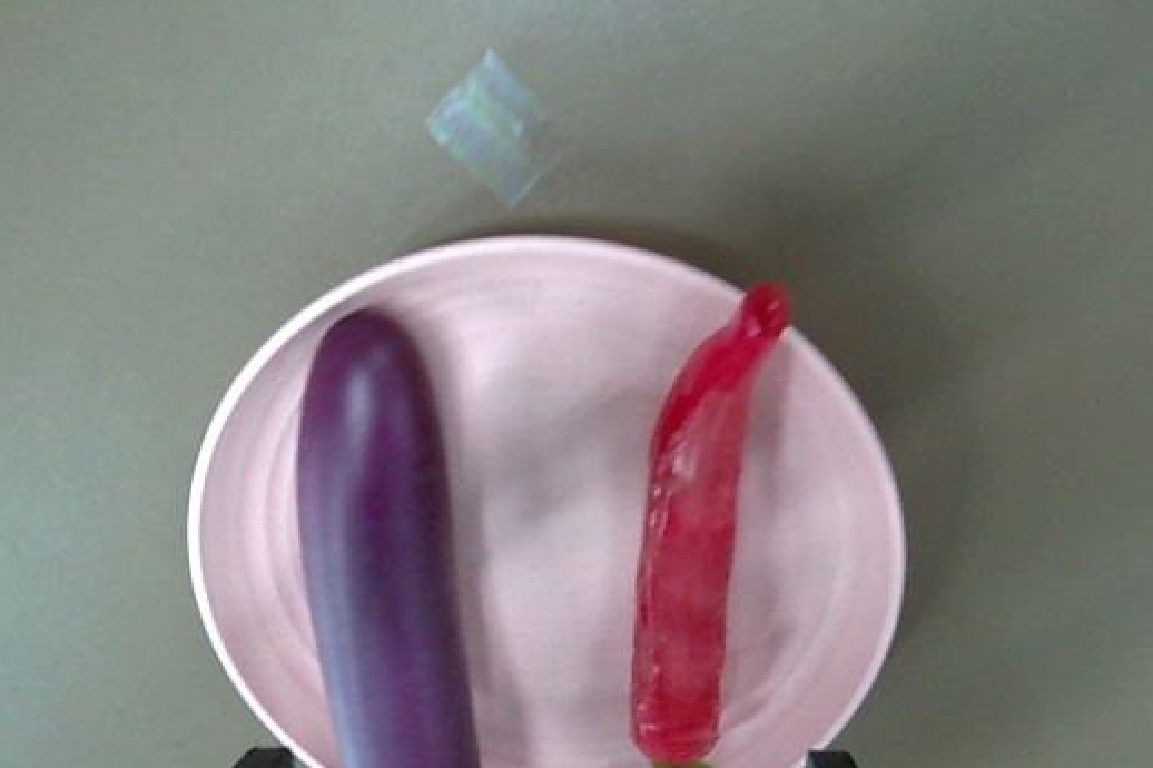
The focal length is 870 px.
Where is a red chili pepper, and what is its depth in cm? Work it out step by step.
Pixel: (695, 535)
Edges: (645, 523), (735, 538)
Apparent size = √((735 - 645)² + (538 - 523)²) = 91 px
Actual size ≈ 2.5 cm
Depth = focal length × actual size / apparent size = 870 × 2.5 / 91 = 23.9 cm
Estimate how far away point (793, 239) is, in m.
0.22
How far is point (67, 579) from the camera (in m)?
0.27
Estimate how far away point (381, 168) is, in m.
0.22
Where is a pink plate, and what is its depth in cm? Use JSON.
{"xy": [822, 544], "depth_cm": 24.7}
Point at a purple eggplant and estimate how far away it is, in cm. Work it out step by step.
Pixel: (392, 611)
Edges: (318, 653), (459, 635)
Apparent size = √((459 - 318)² + (653 - 635)²) = 142 px
Actual size ≈ 3.6 cm
Depth = focal length × actual size / apparent size = 870 × 3.6 / 142 = 22.1 cm
